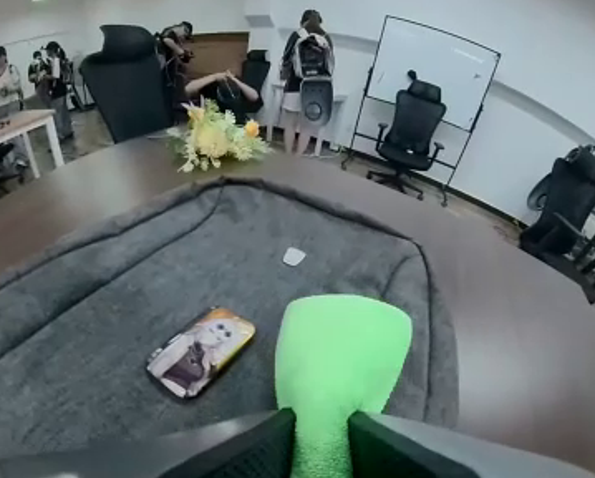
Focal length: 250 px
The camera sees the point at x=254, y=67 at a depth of 116 in.
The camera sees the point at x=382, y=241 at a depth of 10 in.
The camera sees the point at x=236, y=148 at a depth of 21 in.
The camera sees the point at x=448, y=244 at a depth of 15 in.
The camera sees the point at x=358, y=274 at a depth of 8 in.
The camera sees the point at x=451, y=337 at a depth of 6 in.
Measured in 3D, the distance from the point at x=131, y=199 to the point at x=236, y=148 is 10 in.
